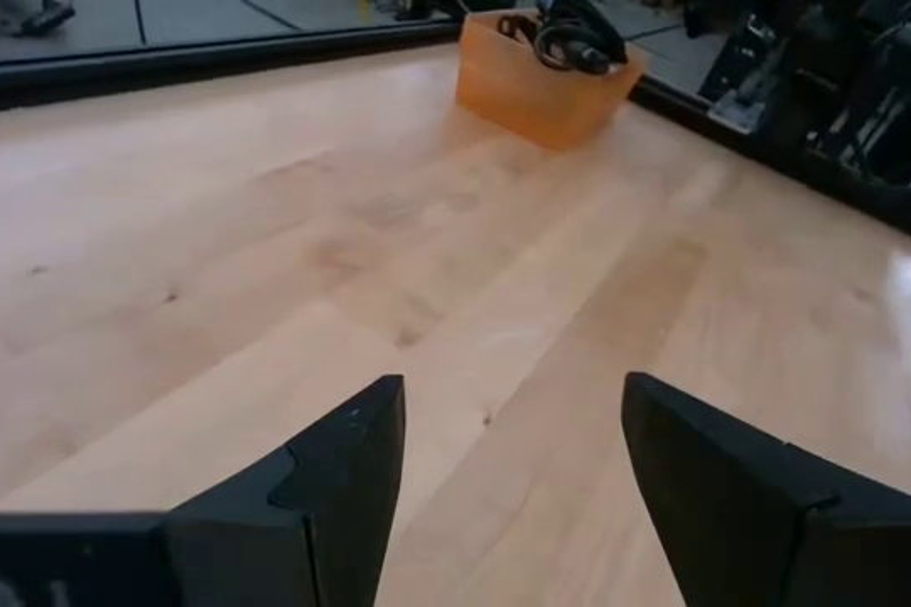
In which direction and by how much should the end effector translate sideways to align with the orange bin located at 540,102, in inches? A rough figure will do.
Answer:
Right 2 inches
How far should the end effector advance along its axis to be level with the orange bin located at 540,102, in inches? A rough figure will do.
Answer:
15 inches
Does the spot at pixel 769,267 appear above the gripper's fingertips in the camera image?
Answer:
Yes
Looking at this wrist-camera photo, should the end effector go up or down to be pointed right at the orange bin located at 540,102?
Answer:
Up
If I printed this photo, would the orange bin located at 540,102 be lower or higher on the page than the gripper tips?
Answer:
Higher
